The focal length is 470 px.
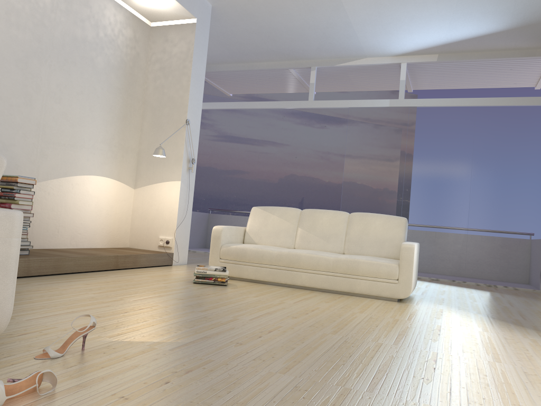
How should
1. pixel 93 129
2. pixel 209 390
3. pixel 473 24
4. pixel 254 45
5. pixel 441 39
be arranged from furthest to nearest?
pixel 254 45 > pixel 441 39 > pixel 473 24 > pixel 93 129 > pixel 209 390

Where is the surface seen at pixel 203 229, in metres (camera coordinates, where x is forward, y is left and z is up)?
(9.85, 1.40, -0.56)

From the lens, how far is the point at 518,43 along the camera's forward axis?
6847 mm

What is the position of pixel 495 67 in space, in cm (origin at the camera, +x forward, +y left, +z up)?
(760, -366, 220)

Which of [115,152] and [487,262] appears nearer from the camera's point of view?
[115,152]

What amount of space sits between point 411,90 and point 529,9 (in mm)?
3295

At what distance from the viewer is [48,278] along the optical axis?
400cm

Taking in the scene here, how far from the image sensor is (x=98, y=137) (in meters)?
5.60

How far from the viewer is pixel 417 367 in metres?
2.22

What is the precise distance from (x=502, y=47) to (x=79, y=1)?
232 inches

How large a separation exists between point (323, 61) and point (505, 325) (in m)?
5.75

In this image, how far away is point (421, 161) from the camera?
7.49 metres

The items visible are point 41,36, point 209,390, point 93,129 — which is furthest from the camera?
point 93,129

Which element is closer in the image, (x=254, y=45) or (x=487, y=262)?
(x=487, y=262)

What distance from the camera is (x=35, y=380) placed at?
153 cm

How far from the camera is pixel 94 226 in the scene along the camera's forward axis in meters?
5.63

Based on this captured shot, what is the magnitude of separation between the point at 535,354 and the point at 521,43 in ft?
18.4

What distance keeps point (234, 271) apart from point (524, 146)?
4.86m

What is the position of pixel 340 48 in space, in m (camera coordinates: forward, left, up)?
(7.60, -1.13, 2.51)

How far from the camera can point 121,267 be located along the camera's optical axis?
5048 millimetres

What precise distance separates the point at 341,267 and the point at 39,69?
143 inches

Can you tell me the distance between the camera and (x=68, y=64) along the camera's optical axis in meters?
5.10

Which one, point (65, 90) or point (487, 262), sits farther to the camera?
point (487, 262)
